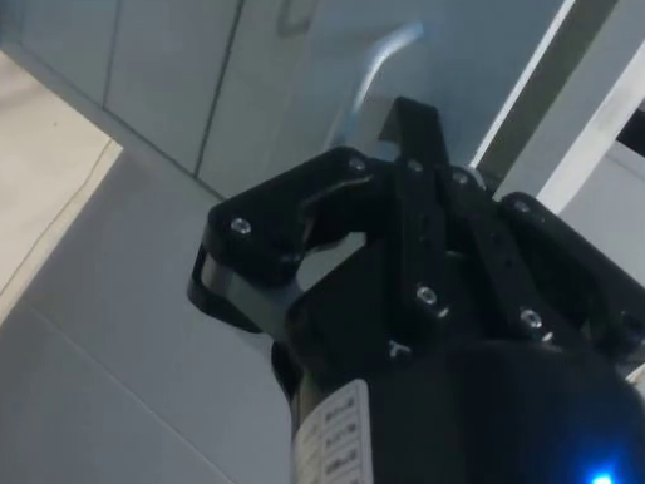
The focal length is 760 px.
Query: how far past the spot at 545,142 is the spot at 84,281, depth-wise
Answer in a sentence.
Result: In this image, the spot at 84,281 is behind the spot at 545,142 by roughly 105 centimetres.
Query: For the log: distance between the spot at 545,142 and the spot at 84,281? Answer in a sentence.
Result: As the crow flies, the spot at 545,142 to the spot at 84,281 is 118 centimetres.
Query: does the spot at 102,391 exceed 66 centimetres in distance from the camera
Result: Yep.
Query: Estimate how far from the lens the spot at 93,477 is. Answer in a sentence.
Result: From the lens, the spot at 93,477 is about 133 centimetres away.
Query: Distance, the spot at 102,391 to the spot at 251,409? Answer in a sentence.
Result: Between the spot at 102,391 and the spot at 251,409, the distance is 28 centimetres.
